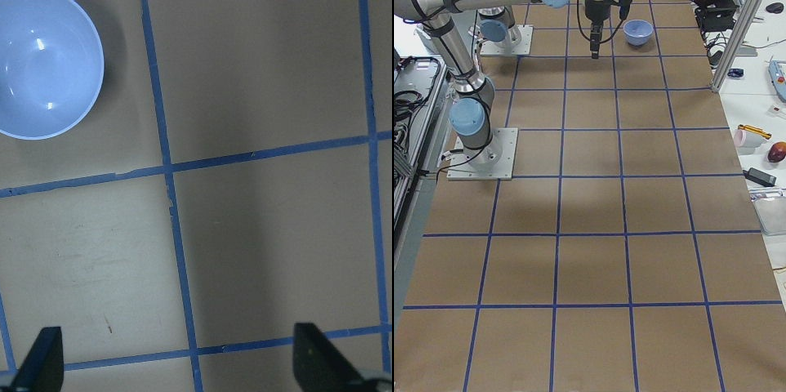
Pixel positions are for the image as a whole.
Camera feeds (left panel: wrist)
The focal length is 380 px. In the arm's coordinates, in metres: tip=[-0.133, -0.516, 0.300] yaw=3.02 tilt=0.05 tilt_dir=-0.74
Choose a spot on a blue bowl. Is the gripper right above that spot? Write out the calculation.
Blue bowl: at (29, 77)
Where the gripper would land: (168, 222)
Offset right in the image ~ -0.157 m
Offset up in the image ~ 0.175 m
Image right, in the arm's axes = (cos(yaw), sin(yaw)) = (cos(3.02), sin(3.02)) = (-0.993, 0.121)
Image up, in the arm's axes = (-sin(yaw), cos(yaw)) = (-0.121, -0.993)
Move = offset right * image right + offset up * image up = -0.157 * (-0.993, 0.121) + 0.175 * (-0.121, -0.993) = (0.135, -0.193) m
Goal = tip + move = (-0.133, -0.516) + (0.135, -0.193) = (0.002, -0.709) m
Length of the move = sqrt(0.135**2 + (-0.193)**2) = 0.236 m
Lined up (within 0.02 m)? 0.236 >= 0.02, so no
